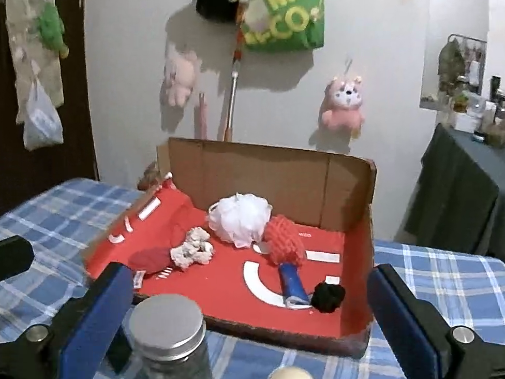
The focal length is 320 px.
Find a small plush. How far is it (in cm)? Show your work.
Location: (343, 92)
Endpoints: (342, 77), (342, 129)
Apparent size = 129 − 77 = 52 px
Real size ≈ 21.3 cm
Depth = focal length × real size / apparent size = 320 × 21.3 / 52 = 131.1 cm
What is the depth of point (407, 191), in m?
1.371
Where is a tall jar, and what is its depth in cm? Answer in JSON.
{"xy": [168, 331], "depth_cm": 20.2}
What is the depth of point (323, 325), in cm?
34.7
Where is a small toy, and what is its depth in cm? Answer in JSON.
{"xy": [50, 25], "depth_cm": 118.0}
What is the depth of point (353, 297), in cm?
37.5
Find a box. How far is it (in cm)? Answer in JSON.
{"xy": [323, 191], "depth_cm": 51.1}
